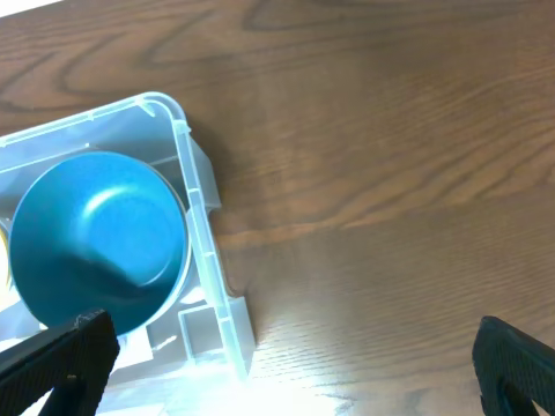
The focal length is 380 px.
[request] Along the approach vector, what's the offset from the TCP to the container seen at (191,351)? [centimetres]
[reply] 23.6 centimetres.
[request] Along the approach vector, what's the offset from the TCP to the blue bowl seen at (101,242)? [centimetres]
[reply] 27.1 centimetres.
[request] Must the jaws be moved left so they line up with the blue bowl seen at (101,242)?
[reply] Yes.
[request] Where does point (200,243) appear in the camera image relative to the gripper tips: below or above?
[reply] In the camera image, point (200,243) is above the gripper tips.
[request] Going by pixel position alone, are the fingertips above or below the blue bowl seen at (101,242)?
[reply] In the camera image, the fingertips are below the blue bowl seen at (101,242).
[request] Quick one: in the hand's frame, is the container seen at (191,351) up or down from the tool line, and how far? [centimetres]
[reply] The up/down move of the end effector in its own frame that lines it up with the container seen at (191,351) is 24.6 centimetres down.
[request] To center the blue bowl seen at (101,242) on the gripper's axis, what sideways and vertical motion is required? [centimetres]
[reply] It's 20.1 centimetres to the left and 12.7 centimetres down in the gripper's frame.
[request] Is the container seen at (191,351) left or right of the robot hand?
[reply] Confirmed: left.
